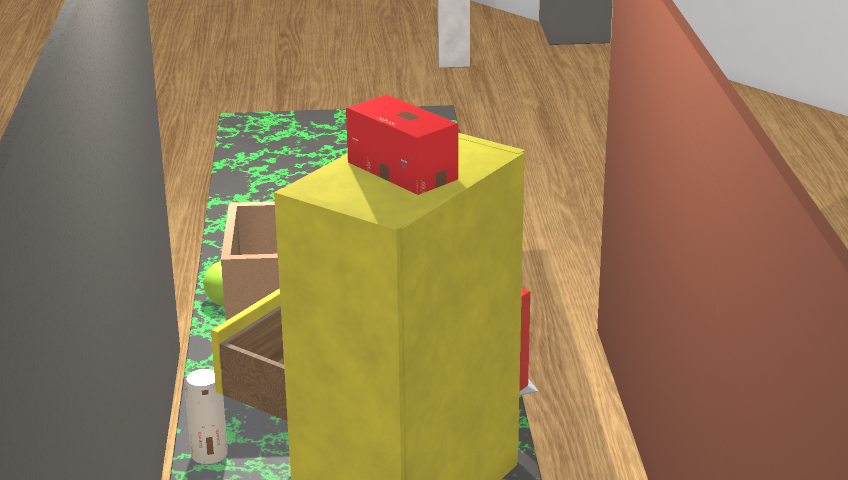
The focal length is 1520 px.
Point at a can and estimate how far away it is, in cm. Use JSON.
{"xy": [205, 418], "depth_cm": 214.2}
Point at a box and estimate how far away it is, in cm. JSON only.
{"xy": [402, 143], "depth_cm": 183.4}
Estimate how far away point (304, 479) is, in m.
2.029
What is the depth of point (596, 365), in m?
3.587
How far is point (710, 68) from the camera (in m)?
2.534
